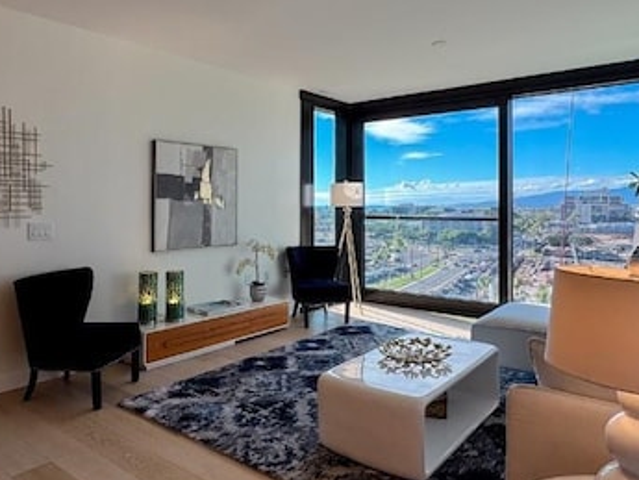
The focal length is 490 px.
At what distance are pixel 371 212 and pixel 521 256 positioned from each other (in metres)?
1.89

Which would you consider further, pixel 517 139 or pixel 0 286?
pixel 517 139

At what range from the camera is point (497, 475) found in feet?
7.87

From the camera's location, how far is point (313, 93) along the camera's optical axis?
5.79m

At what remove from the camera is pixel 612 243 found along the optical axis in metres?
4.84

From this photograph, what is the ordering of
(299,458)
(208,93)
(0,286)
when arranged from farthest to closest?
(208,93)
(0,286)
(299,458)

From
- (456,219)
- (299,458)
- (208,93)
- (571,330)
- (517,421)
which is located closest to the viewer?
(571,330)

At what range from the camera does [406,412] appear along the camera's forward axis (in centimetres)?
230

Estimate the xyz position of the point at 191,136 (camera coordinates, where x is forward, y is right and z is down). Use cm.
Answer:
(441, -118, -97)

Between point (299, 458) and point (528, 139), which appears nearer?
point (299, 458)

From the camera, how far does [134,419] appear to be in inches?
115

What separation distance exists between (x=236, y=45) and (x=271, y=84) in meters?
1.27

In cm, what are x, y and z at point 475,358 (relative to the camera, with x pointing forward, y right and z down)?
(294, 88, 66)

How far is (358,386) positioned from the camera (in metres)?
2.46

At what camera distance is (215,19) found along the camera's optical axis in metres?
3.37

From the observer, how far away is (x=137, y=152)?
13.1 ft

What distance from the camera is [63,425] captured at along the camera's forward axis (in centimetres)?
282

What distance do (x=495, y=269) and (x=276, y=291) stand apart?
2.40m

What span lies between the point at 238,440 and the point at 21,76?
2.76 m

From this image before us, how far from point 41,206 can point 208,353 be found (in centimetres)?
172

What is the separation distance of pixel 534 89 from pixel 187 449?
4.65 m

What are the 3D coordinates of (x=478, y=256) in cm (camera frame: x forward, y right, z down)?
(564, 176, 15)

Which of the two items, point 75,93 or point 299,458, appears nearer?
point 299,458
